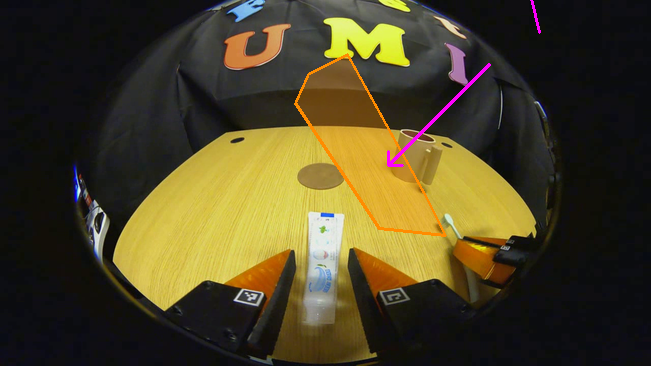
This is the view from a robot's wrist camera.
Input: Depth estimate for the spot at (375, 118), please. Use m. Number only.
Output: 0.567
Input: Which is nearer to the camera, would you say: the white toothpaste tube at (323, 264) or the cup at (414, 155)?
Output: white toothpaste tube
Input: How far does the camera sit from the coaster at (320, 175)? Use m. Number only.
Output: 0.303
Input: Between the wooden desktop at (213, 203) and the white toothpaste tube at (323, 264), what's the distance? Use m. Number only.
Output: 0.216
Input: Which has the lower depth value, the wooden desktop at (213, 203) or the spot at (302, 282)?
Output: spot at (302, 282)
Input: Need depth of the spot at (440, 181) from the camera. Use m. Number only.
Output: 0.291
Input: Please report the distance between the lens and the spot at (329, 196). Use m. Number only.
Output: 0.254
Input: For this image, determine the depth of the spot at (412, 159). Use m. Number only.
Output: 0.264
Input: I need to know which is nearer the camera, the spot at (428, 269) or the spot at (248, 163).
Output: spot at (428, 269)
